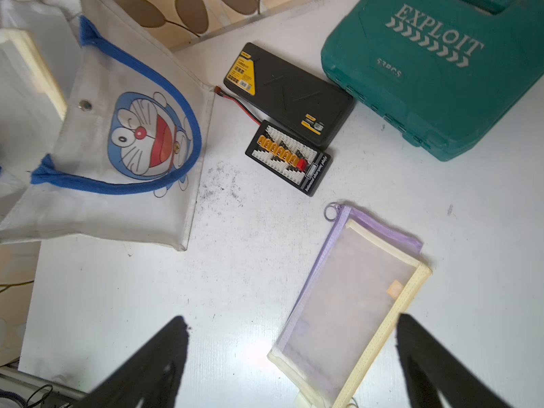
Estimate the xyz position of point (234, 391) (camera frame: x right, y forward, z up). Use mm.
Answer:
(-57, 369, -275)

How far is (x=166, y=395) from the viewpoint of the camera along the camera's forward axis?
0.087 meters

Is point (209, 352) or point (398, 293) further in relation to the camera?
point (209, 352)

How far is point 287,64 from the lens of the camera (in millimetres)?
387

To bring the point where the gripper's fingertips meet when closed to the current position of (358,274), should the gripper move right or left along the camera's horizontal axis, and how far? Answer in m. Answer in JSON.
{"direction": "right", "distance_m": 0.116}

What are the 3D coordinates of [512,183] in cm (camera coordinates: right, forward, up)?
(30.0, 26.2, 2.4)

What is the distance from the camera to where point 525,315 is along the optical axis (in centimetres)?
24.1

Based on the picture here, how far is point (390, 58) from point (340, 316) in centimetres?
33.7

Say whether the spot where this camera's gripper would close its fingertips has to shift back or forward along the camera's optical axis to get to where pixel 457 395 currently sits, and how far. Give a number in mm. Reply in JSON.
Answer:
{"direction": "back", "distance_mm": 35}

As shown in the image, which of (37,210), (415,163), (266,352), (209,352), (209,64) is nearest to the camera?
(37,210)

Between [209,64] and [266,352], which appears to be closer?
[266,352]

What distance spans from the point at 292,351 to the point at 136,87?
0.410 m

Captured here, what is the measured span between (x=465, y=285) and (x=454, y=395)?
0.281m

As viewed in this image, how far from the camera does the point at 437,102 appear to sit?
26.2 centimetres

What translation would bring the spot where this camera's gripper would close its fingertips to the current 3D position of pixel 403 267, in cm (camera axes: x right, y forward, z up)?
(16.9, 19.9, -3.0)

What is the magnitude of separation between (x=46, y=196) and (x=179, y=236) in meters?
0.204

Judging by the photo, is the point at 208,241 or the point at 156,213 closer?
the point at 156,213

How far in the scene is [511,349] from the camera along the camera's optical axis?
24.2 centimetres

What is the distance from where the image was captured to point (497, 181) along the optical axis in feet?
0.881

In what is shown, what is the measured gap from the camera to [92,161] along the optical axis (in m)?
0.284

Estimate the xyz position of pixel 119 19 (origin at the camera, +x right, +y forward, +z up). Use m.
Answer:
(-0.202, 0.316, 0.230)

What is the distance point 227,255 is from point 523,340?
402 mm

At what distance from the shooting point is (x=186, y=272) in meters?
0.445

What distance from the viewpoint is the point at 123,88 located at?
30.1cm

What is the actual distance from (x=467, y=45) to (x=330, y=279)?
330 millimetres

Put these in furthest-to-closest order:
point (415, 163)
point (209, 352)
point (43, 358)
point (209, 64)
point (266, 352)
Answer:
point (43, 358), point (209, 64), point (209, 352), point (266, 352), point (415, 163)

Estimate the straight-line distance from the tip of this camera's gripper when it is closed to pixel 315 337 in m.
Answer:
0.274
